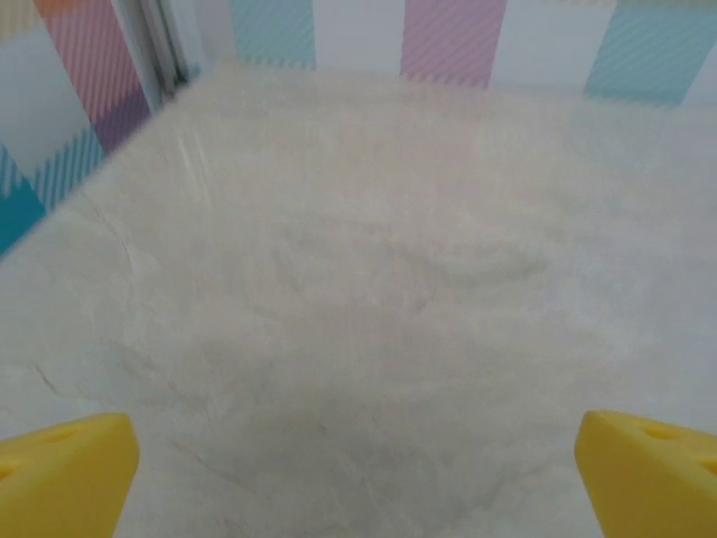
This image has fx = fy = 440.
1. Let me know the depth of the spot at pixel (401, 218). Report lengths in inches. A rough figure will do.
12 in
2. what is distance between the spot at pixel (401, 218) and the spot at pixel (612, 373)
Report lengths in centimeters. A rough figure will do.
15 cm
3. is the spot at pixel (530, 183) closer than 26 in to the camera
yes
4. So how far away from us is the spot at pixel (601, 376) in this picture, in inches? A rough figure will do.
8 in
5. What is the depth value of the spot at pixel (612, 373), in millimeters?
216 mm
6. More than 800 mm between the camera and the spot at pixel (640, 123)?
no
